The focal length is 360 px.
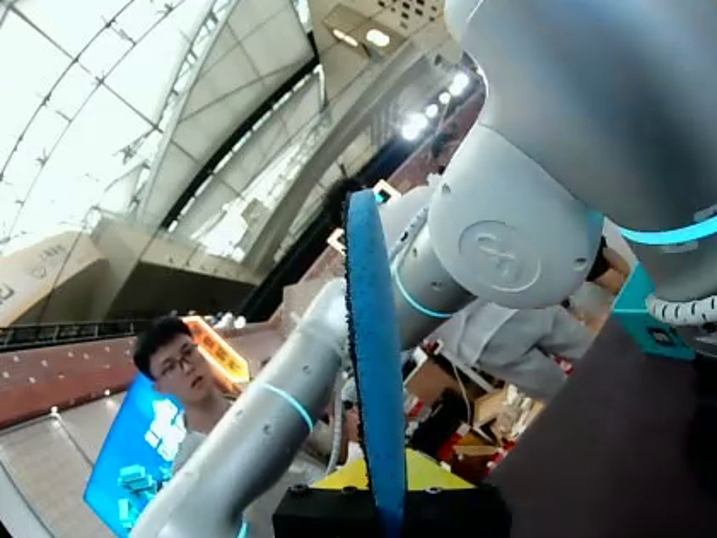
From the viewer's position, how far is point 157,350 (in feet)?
2.61

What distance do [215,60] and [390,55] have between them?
3.08 m

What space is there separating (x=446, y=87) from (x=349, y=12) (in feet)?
7.49

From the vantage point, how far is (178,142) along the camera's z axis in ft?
15.55

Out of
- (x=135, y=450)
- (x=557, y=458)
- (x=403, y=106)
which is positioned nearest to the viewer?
(x=557, y=458)

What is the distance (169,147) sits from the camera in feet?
15.34

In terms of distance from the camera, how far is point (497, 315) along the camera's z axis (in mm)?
1170

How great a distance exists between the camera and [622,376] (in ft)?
1.93

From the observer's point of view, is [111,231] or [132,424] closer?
[132,424]

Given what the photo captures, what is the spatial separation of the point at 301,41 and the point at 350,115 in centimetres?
170.0

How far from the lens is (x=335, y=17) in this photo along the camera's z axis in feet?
17.42

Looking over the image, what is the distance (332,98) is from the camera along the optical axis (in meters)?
6.28

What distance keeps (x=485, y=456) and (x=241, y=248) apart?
6.20m

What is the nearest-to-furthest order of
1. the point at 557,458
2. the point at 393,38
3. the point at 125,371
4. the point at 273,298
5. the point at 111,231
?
the point at 557,458 < the point at 125,371 < the point at 111,231 < the point at 393,38 < the point at 273,298

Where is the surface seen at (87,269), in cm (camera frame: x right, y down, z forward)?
(-381.4, -15.9, 401.4)

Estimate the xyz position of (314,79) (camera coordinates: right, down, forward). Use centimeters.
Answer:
(-86.1, -351.7, 596.6)

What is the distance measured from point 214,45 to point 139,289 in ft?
12.38

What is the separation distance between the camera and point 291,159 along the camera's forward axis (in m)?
6.55

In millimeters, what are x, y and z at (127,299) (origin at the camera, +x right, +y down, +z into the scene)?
(-3632, 342, 4778)

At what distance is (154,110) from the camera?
4.03 m

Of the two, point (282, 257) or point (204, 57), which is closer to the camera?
point (204, 57)

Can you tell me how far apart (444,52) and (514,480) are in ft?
21.88
